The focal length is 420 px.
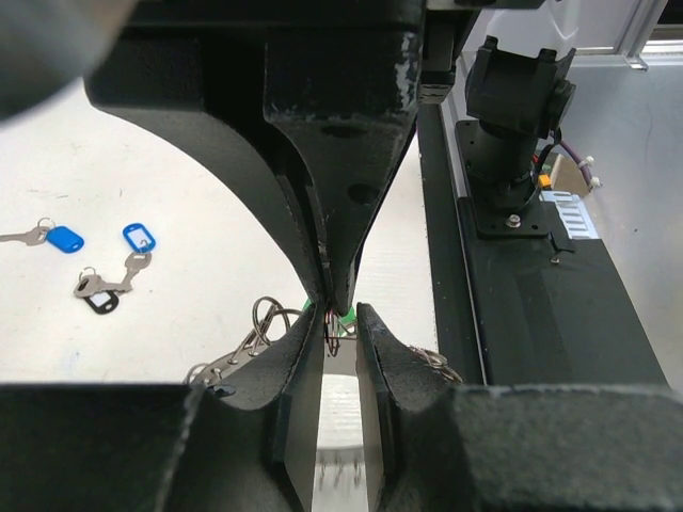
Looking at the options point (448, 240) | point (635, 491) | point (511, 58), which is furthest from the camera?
point (448, 240)

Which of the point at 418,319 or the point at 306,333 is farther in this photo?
the point at 418,319

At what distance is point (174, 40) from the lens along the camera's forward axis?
0.201 feet

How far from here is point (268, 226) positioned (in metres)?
0.119

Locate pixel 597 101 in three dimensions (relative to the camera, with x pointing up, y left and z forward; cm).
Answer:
(21.6, -34.1, 55.7)

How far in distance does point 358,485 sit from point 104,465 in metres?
0.282

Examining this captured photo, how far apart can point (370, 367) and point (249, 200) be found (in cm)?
5.2

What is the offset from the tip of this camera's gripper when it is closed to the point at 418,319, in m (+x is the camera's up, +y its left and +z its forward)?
(-0.032, -0.066, 0.210)

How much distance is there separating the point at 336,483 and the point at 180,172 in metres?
0.385

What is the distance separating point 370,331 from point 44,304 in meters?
0.389

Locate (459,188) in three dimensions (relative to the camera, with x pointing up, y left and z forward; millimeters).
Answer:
(81, -127, 459)

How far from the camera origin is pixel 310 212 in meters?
0.113

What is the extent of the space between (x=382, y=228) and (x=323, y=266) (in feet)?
0.988

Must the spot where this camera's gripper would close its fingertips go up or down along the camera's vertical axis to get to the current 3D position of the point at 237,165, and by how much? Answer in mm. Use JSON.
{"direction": "up", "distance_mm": 38}

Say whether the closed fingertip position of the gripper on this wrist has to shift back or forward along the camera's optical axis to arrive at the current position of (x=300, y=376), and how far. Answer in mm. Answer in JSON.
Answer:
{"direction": "back", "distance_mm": 66}

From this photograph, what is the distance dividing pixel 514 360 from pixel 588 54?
563mm

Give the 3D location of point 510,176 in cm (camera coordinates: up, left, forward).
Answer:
(8.9, -17.3, 43.2)

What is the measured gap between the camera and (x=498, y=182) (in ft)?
1.437

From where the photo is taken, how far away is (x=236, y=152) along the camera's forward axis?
8.5 centimetres

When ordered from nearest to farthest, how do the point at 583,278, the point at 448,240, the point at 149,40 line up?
the point at 149,40 < the point at 583,278 < the point at 448,240

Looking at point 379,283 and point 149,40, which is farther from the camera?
point 379,283

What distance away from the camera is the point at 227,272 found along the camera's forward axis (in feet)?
1.302

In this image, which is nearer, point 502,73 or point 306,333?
point 306,333

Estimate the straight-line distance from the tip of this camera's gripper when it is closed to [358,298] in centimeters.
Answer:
22.7

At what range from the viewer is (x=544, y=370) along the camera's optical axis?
32.1cm

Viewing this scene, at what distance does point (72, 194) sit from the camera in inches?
18.85

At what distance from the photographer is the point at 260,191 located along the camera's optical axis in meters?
0.102
